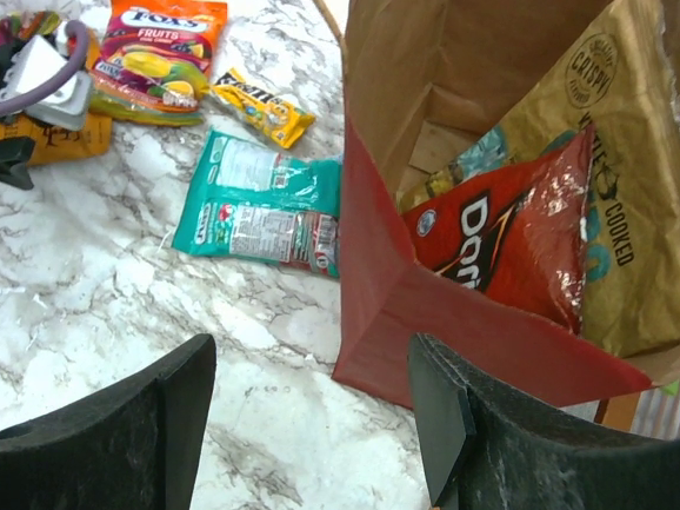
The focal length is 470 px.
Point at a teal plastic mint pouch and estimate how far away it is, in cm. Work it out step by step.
Pixel: (264, 205)
Edges: (255, 260), (280, 154)
Span in pixels = √((280 − 255)² + (260 − 154)²) = 109 px
Actual span ≈ 10.8 cm
Distance = focal length × actual span ÷ span in pixels = 470 × 10.8 ÷ 109 = 46.6 cm
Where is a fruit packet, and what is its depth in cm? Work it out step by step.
Pixel: (151, 71)
Edges: (103, 44), (210, 70)
Span in pixels = √((210 − 103)² + (70 − 44)²) = 110 px
Actual span ≈ 11.8 cm
Distance = focal length × actual span ÷ span in pixels = 470 × 11.8 ÷ 110 = 50.4 cm
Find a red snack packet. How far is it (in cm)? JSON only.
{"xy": [504, 234], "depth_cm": 30.7}
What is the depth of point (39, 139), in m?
0.49
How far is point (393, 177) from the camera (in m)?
0.48
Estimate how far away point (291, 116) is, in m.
0.49
